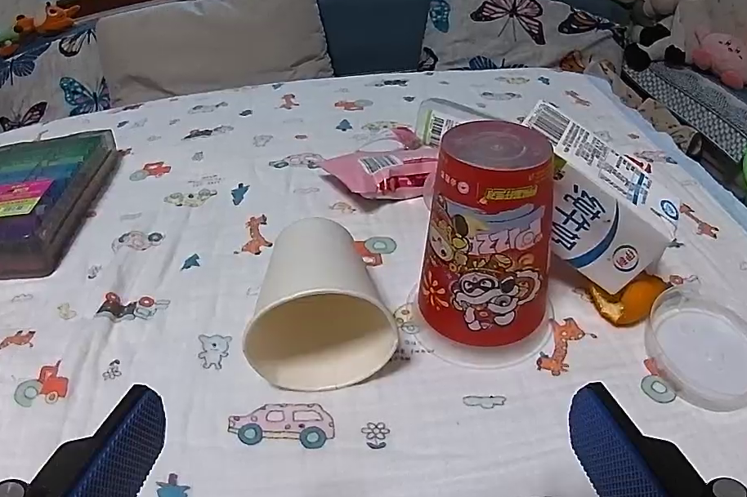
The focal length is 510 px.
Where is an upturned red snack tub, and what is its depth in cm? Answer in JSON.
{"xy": [488, 236], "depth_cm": 23.0}
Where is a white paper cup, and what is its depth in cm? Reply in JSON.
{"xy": [320, 309], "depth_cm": 25.6}
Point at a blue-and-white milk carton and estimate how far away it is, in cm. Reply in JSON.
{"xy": [606, 203], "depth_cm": 24.6}
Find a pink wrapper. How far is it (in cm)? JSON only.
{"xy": [377, 175], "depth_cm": 38.9}
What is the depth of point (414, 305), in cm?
31.0
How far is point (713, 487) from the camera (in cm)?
6.4
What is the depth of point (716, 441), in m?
0.207
